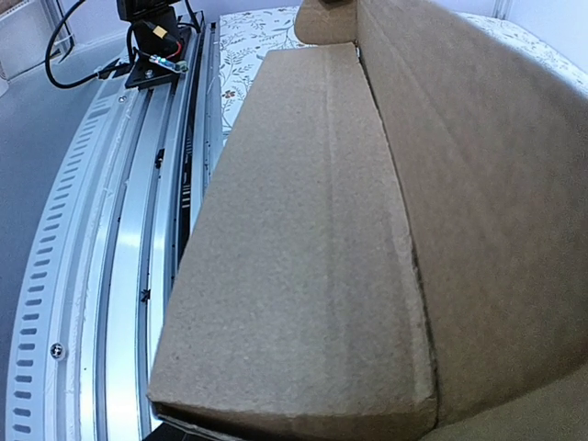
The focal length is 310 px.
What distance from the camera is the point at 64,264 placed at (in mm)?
182

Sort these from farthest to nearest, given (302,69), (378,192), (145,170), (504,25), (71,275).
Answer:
(504,25)
(145,170)
(71,275)
(302,69)
(378,192)

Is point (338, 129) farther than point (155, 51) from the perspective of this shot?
No

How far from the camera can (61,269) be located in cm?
17.9

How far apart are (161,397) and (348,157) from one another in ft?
0.239

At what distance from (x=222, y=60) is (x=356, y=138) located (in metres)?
0.332

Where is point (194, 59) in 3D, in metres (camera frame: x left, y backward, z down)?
(0.136, -0.370, -0.214)

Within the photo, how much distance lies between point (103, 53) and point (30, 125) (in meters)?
0.201

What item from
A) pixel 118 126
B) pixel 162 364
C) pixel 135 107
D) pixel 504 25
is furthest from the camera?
pixel 504 25

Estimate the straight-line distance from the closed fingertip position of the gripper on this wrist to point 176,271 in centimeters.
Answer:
12.2

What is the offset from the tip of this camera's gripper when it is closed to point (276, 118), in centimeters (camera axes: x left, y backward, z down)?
(0.8, -1.0, -8.7)

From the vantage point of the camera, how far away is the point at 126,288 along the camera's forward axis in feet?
0.573

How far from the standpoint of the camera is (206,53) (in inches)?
14.98

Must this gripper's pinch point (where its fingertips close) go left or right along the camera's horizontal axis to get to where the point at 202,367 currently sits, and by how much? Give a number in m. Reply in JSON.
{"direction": "left", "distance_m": 0.017}

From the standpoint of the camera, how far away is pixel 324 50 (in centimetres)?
15.1

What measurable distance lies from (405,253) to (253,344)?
35mm

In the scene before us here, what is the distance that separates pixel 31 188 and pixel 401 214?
0.327 m

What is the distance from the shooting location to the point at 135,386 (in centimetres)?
13.8

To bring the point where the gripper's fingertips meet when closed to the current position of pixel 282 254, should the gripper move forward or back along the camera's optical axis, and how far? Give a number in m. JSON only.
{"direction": "back", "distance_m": 0.030}

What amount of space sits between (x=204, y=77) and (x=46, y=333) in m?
0.309

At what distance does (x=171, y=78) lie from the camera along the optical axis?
0.323 meters

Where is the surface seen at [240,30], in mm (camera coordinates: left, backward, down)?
(85, -420, -290)

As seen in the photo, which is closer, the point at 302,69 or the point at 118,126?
the point at 302,69

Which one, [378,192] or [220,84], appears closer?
[378,192]

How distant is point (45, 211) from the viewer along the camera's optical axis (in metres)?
0.212

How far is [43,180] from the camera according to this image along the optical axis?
0.236 meters

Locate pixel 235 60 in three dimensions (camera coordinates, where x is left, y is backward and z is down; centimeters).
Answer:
(7.4, -35.0, -19.6)
